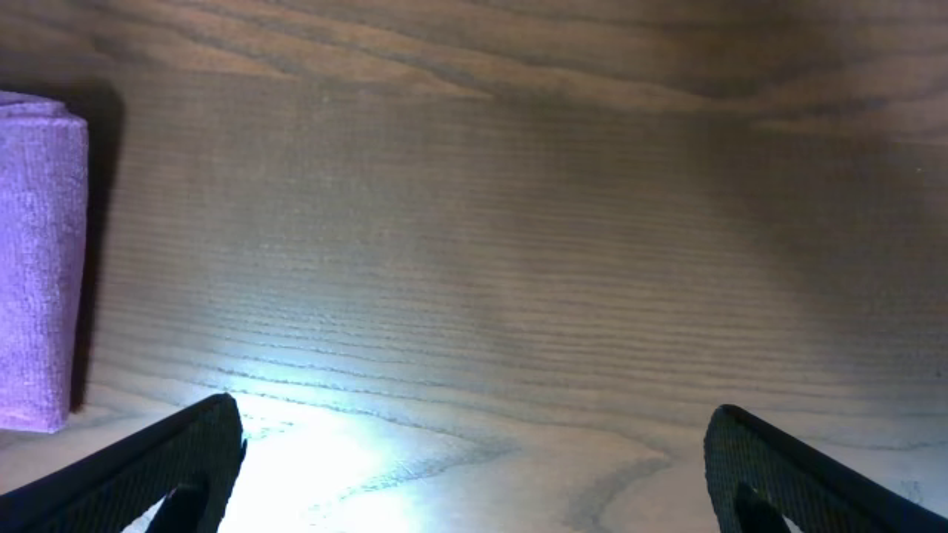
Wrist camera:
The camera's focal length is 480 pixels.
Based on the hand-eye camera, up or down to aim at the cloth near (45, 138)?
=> The answer is up.
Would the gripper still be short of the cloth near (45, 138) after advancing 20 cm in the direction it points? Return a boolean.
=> False
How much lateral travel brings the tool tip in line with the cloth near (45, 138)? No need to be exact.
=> About 20 cm left, I think.
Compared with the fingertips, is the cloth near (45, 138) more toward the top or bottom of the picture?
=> The cloth near (45, 138) is closer to the top edge than the fingertips.
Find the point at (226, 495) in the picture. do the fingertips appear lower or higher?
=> In the picture, the fingertips appear higher than the point at (226, 495).
